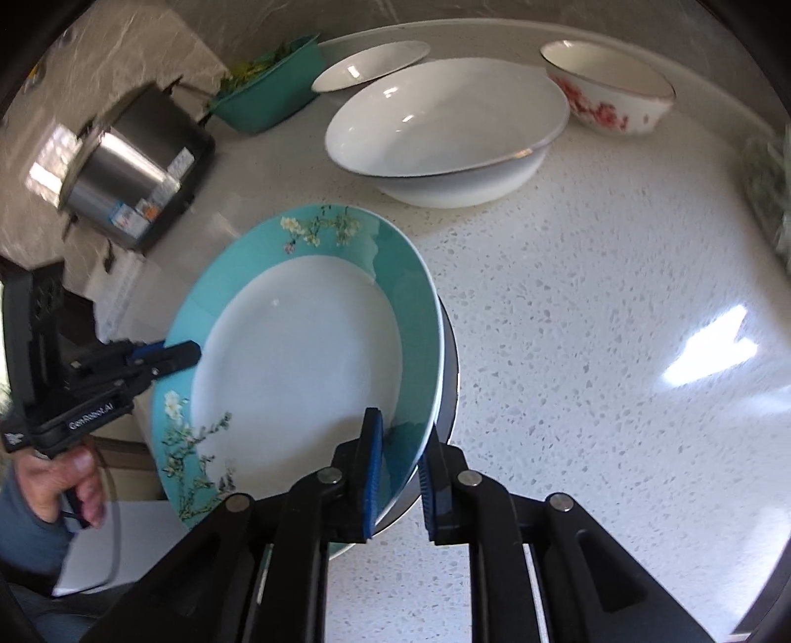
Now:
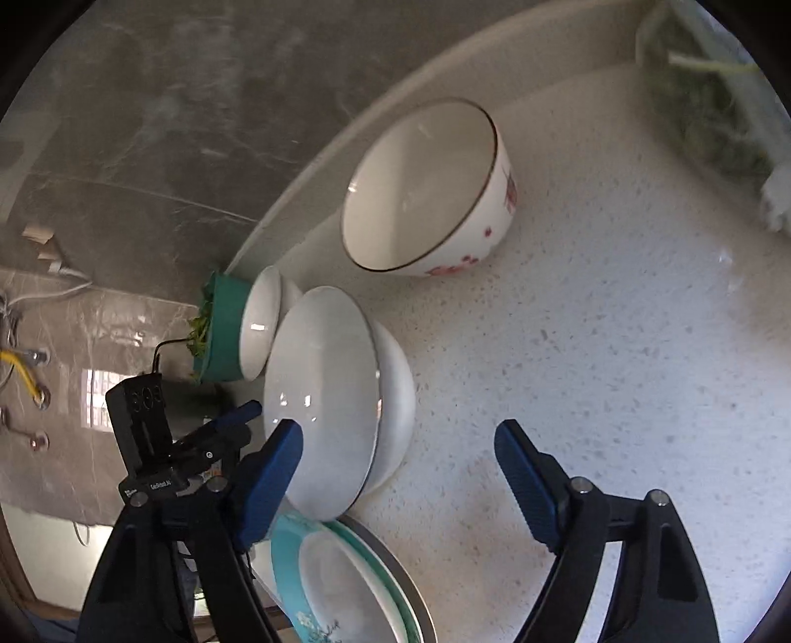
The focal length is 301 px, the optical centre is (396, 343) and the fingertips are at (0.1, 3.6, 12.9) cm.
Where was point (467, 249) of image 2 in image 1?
[629, 112]
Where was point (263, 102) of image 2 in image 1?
out of view
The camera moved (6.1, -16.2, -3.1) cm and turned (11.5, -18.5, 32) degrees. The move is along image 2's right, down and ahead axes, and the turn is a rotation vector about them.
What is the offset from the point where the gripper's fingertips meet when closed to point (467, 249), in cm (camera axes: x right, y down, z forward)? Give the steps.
In image 1: (629, 112)
Lens distortion: too large to triangulate
Depth ~ 13.8 cm
Right of the camera ~ 3.5 cm
Down from the camera ~ -4.5 cm
From the fingertips = (right, down, depth) - fingertips = (3.5, -4.5, 13.8) - (0.1, 3.6, 12.9) = (3.4, -8.1, 0.9) cm
Would the fingertips close on that exact spot? no
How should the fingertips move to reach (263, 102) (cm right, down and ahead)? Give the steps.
In image 1: out of view, so can't triangulate
Depth ~ 16.5 cm
Right of the camera ~ -10.6 cm
Down from the camera ~ -19.2 cm
From the fingertips = (right, down, depth) - fingertips = (-10.6, -19.2, 16.5) - (0.1, 3.6, 12.9) = (-10.7, -22.8, 3.6) cm
Would the fingertips close on that exact spot? no
